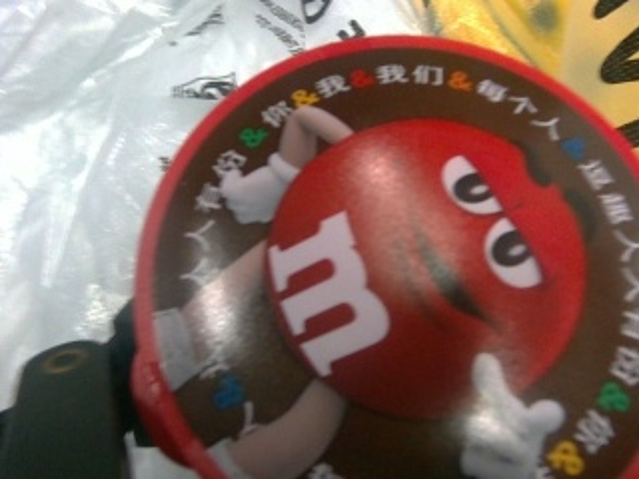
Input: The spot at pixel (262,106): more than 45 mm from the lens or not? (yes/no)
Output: Yes.
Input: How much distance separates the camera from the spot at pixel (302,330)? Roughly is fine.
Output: The photo places the spot at pixel (302,330) at a depth of 61 mm.
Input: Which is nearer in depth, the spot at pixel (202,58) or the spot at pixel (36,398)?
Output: Of the spot at pixel (202,58) and the spot at pixel (36,398), the shallower in depth is the spot at pixel (36,398).
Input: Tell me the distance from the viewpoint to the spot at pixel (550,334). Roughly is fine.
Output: The spot at pixel (550,334) is at a depth of 61 mm.
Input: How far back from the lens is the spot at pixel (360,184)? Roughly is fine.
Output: Looking through the camera, the spot at pixel (360,184) is about 67 mm away.
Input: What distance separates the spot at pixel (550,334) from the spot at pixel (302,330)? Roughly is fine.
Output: The spot at pixel (550,334) and the spot at pixel (302,330) are 36 mm apart.
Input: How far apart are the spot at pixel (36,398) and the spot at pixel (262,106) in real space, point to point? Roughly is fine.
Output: As the crow flies, the spot at pixel (36,398) to the spot at pixel (262,106) is 52 mm.
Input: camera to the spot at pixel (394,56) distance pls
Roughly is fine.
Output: From the lens, the spot at pixel (394,56) is about 72 mm away.
